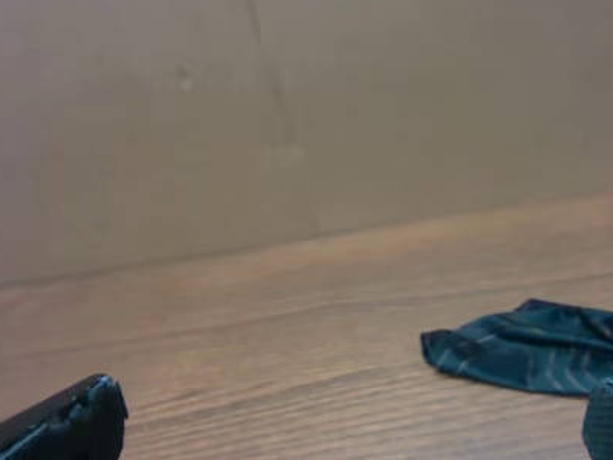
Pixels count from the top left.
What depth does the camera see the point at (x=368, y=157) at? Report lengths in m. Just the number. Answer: 0.610
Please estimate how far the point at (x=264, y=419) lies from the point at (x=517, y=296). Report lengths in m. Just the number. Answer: 0.261
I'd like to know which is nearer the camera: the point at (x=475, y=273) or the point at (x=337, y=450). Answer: point at (x=337, y=450)
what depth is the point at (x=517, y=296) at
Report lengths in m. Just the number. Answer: 0.469
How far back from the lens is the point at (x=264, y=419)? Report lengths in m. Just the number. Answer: 0.424
